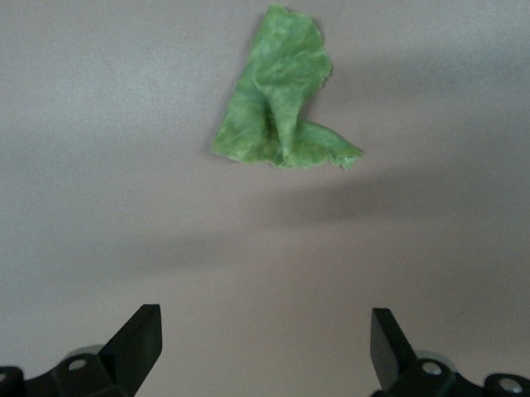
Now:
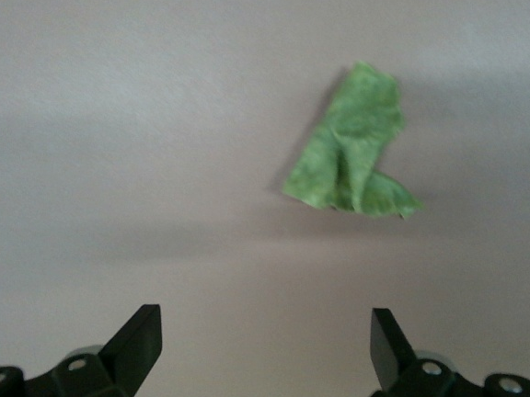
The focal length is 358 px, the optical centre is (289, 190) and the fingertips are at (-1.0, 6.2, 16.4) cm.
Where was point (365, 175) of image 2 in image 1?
[292, 124]
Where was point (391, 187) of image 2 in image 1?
[326, 136]
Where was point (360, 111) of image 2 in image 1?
[279, 57]
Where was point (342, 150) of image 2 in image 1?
[267, 101]
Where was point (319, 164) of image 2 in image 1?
[243, 118]
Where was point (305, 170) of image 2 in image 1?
[231, 126]
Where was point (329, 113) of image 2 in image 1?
[248, 63]
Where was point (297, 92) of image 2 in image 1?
[216, 46]
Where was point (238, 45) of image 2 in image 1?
[149, 2]
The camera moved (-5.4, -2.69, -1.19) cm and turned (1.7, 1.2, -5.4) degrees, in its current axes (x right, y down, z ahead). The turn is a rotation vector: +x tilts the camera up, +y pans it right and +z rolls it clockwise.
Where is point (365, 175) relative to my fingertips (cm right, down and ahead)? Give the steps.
Same point in image 1: (292, 124)
Lens distortion: small
Without the rotation = (292, 124) rotated by (-1.7, -1.2, 5.4) degrees = (290, 135)
Disparity in x = 290 - 365 = -75 px
Pixels from centre = 290 - 289 = 1 px
Depth = (focal length * move right - pixels from centre * move ahead) / disparity = (358 * (-5.4) - 1 * (-1.19)) / (-75) = (-1933.2 - (-1.19)) / (-75) = -1932.01 / (-75) = 25.8 cm
Right of the camera = (x - centre x) * depth / focal length = (365 - 289) * 25.8 / 358 = 5.5 cm
Down from the camera = (y - centre y) * depth / focal length = (175 - 190) * 25.8 / 358 = -1.1 cm
Offset = (right, down, depth) - fingertips = (5.5, -1.1, 25.8) - (-1.0, 6.2, 16.4) = (6.5, -7.3, 9.4) cm
Is that point where the fingertips would close? no
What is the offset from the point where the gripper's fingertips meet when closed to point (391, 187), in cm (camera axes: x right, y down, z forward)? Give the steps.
Same point in image 1: (326, 136)
Lens distortion: small
Without the rotation = (326, 136) rotated by (-1.7, -1.2, 5.4) degrees = (323, 150)
Disparity in x = 323 - 391 = -68 px
Pixels from centre = 323 - 289 = 34 px
Depth = (focal length * move right - pixels from centre * move ahead) / disparity = (358 * (-5.4) - 34 * (-1.19)) / (-68) = (-1933.2 - (-40.46)) / (-68) = -1892.74 / (-68) = 27.8 cm
Right of the camera = (x - centre x) * depth / focal length = (391 - 289) * 27.8 / 358 = 7.9 cm
Down from the camera = (y - centre y) * depth / focal length = (187 - 190) * 27.8 / 358 = -0.2 cm
Offset = (right, down, depth) - fingertips = (7.9, -0.2, 27.8) - (-1.0, 6.2, 16.4) = (8.9, -6.4, 11.4) cm
Is that point where the fingertips would close? no
